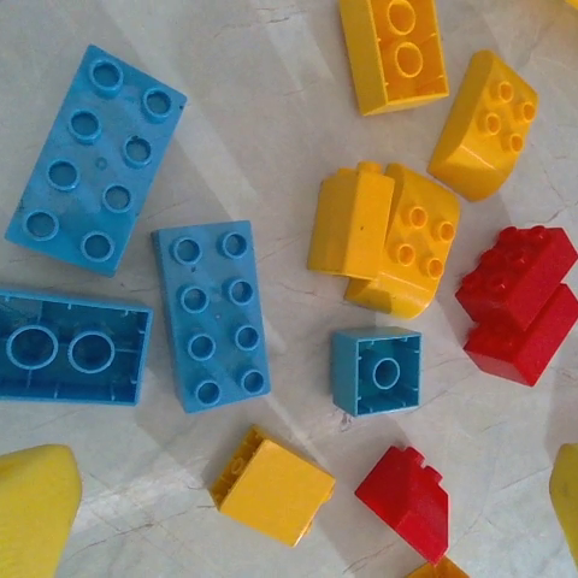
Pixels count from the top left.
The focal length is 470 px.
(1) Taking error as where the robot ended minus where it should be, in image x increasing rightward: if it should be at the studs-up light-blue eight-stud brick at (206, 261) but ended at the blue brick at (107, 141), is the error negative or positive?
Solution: Negative
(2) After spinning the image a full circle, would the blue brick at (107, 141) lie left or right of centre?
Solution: Left
